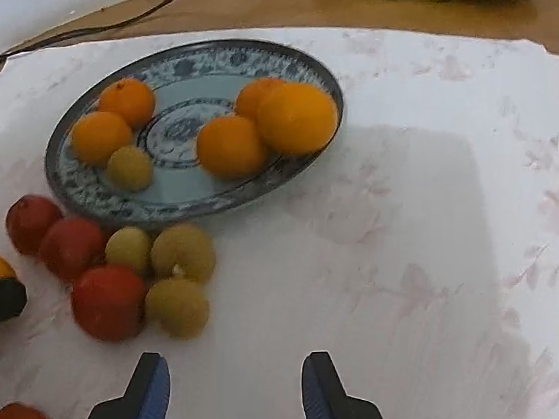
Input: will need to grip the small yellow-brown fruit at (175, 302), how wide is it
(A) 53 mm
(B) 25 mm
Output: (B) 25 mm
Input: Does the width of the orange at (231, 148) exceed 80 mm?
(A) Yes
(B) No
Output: (B) No
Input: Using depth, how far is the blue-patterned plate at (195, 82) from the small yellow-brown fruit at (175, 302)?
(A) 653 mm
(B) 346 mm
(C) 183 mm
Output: (C) 183 mm
